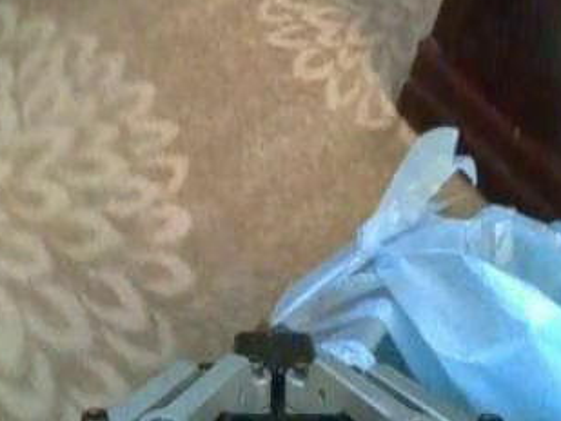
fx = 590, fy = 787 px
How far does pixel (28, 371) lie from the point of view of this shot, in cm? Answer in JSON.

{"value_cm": 44.2}

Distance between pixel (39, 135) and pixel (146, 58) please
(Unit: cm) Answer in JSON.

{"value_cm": 14.1}

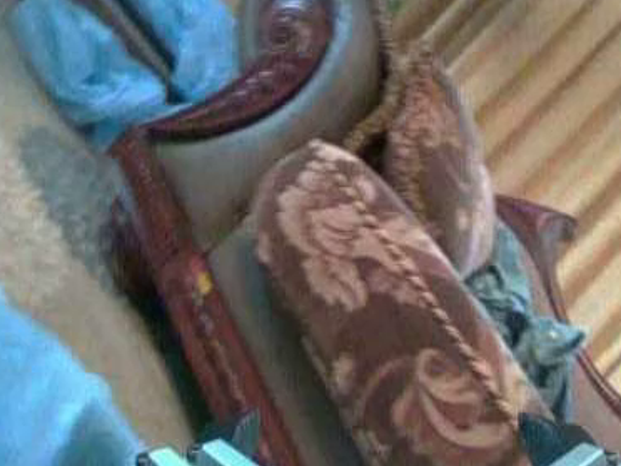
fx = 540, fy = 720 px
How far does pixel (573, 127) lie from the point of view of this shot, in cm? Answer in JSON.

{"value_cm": 224.9}

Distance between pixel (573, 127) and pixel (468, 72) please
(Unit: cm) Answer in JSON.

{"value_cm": 51.0}

